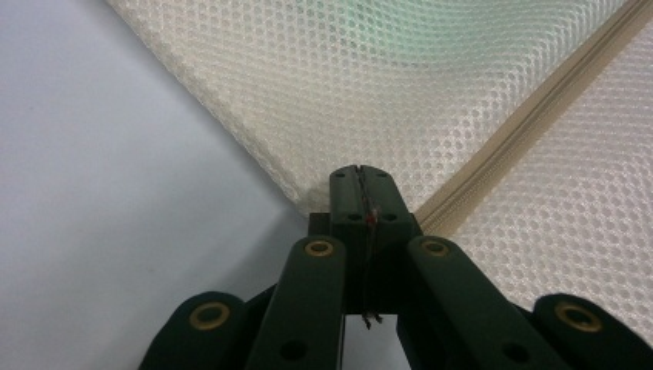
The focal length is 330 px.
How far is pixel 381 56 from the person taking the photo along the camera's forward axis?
14.2 centimetres

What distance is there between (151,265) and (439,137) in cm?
10.2

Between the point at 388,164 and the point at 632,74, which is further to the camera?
the point at 632,74

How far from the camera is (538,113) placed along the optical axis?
0.139 metres

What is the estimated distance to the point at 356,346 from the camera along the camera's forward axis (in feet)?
0.323

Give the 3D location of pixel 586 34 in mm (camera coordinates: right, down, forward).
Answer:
(122, -70, 154)

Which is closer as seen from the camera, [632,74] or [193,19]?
[193,19]

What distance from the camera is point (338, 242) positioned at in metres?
0.071

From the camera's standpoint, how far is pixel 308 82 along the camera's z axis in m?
0.134

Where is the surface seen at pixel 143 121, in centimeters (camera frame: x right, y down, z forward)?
(-6.5, -2.3, 11.8)

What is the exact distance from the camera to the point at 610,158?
0.440ft

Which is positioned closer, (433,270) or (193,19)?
(433,270)

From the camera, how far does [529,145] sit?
136mm

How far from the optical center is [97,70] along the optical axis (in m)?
0.124

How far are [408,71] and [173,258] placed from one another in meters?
0.116

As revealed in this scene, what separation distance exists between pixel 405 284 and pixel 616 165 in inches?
4.65

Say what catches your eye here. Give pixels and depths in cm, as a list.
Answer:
- zipper tape [532,116]: 13.8 cm
